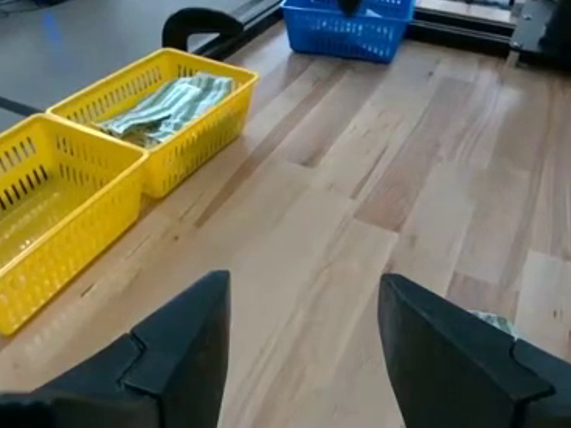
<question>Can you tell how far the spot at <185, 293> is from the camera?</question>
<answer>9.3cm</answer>
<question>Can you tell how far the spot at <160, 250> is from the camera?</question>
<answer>36.1cm</answer>
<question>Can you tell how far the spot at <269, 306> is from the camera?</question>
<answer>32.5cm</answer>
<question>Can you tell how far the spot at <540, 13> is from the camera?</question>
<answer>69.1cm</answer>
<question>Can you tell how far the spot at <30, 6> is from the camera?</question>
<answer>316.8cm</answer>
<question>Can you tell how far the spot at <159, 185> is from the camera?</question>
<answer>39.0cm</answer>
